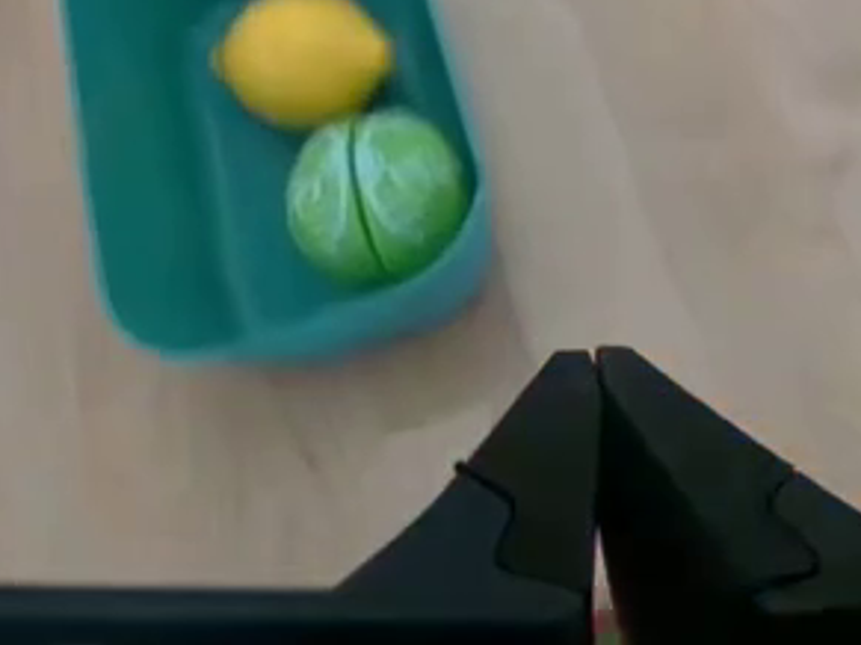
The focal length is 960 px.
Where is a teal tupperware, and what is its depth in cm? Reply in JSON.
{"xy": [217, 294], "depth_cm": 29.6}
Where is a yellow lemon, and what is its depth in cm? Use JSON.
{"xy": [303, 57], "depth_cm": 28.2}
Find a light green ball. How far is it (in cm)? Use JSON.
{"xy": [377, 184], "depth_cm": 25.9}
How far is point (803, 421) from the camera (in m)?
0.259
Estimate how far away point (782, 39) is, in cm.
29.6
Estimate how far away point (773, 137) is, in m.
0.287
